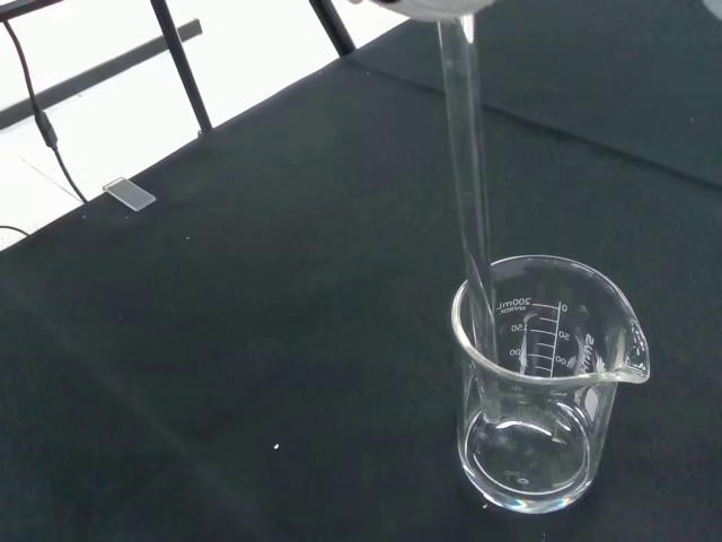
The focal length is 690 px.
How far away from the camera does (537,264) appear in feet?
0.966

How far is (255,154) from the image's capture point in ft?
1.845

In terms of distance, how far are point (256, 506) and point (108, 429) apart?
100mm

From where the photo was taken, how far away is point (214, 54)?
8.643 ft

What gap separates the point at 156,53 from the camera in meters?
2.701

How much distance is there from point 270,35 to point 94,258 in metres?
2.401

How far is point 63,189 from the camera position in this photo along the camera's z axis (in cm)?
208.0

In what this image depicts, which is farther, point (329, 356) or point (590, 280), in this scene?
point (329, 356)

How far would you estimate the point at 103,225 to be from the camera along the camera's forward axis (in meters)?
0.513

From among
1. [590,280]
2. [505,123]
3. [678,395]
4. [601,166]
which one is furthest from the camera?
[505,123]

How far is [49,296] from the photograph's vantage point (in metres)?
0.461

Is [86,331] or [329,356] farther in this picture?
[86,331]

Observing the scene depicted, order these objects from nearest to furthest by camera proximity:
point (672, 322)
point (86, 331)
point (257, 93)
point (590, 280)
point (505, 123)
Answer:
point (590, 280), point (672, 322), point (86, 331), point (505, 123), point (257, 93)

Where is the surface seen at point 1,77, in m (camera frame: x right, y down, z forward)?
(-1.239, -0.667, 2.377)

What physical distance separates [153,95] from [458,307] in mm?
2398

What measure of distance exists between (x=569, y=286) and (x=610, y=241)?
165 millimetres

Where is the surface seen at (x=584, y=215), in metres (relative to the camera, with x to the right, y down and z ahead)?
(0.147, -0.038, 0.463)

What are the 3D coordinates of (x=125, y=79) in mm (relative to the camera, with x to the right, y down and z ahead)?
(-880, -712, 2566)

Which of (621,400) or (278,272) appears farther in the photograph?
(278,272)

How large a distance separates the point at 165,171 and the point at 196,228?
89mm

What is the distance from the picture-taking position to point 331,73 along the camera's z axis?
650 millimetres

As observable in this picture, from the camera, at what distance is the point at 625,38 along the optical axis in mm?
636

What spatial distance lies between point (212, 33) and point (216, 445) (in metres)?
2.690
